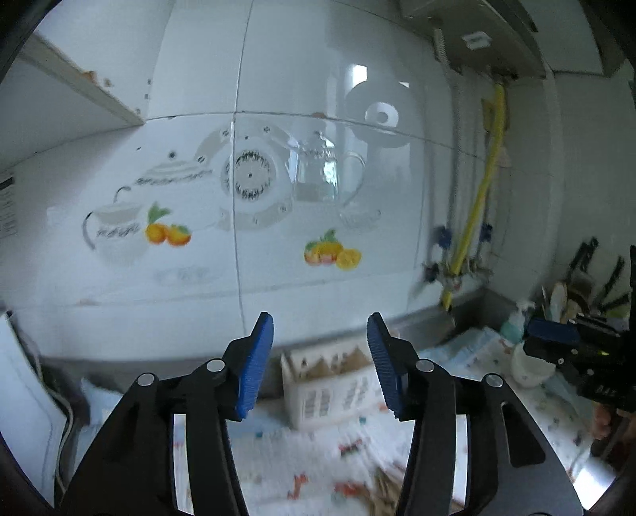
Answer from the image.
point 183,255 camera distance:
0.291 metres
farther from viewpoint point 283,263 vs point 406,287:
Point 406,287
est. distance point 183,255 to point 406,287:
0.401 metres
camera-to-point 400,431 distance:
0.322 metres
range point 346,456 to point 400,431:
0.104 metres
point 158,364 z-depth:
0.304 metres
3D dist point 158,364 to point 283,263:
0.271 metres
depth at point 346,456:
0.280 metres
